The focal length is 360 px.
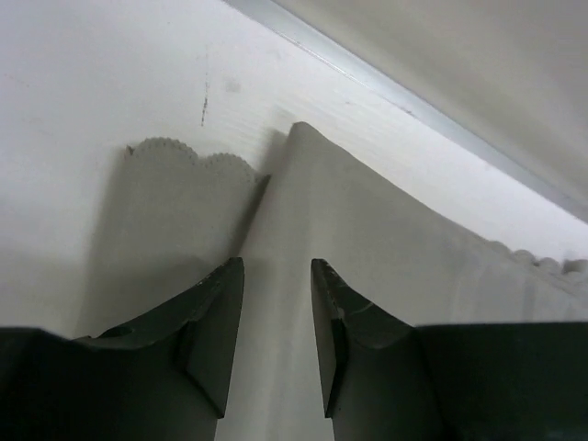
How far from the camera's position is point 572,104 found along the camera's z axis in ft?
0.758

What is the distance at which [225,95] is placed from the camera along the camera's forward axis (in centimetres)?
18.7

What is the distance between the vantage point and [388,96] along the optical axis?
23.5cm

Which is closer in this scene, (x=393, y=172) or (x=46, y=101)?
(x=46, y=101)

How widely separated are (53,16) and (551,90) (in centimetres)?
27.7

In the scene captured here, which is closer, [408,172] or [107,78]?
[107,78]

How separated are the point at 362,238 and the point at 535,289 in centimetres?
18.2

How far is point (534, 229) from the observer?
0.290 meters

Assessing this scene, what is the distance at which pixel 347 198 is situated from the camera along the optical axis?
0.184 meters

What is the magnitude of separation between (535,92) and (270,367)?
0.234m

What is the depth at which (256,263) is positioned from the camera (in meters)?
0.153

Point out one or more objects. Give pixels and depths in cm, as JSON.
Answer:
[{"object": "mat", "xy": [387, 240], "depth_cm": 19.9}]

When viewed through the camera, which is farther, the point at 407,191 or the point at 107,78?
the point at 407,191

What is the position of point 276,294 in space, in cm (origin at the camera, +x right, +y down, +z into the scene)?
(-0.9, 3.0, 15.5)

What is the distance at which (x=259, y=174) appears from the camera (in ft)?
0.612

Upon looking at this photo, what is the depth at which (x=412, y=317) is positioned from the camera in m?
0.209

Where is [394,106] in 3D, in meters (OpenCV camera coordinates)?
(0.065, -0.079, 0.236)

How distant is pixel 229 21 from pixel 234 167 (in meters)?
0.085
